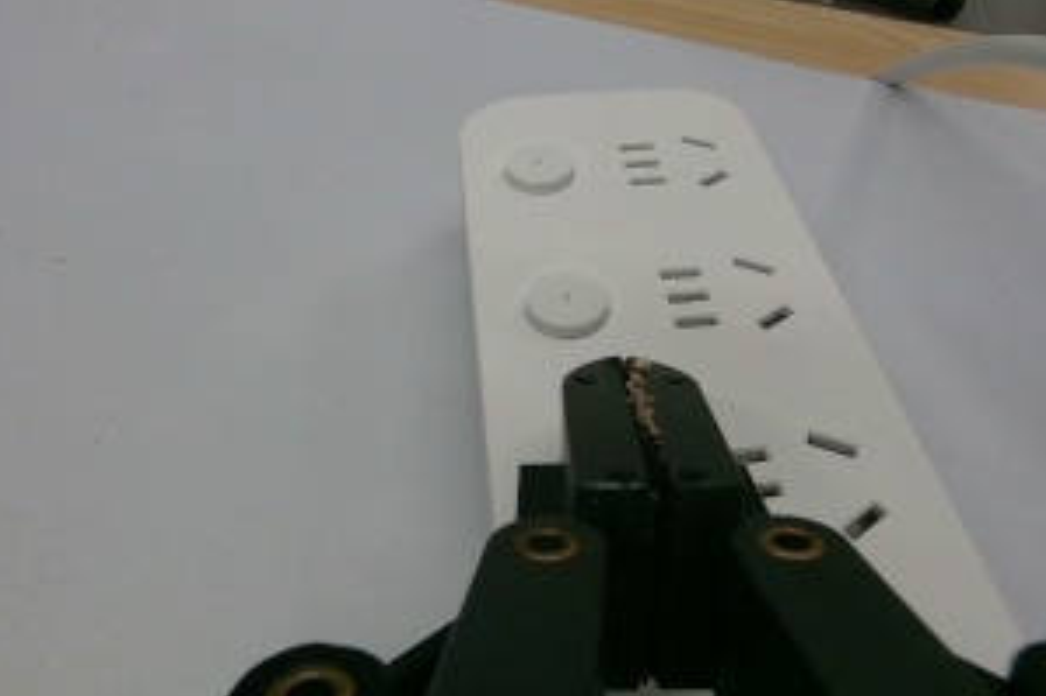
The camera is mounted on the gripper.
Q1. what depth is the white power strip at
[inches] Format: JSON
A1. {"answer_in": 5.3}

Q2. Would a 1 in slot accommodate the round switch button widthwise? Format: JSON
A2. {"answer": true}

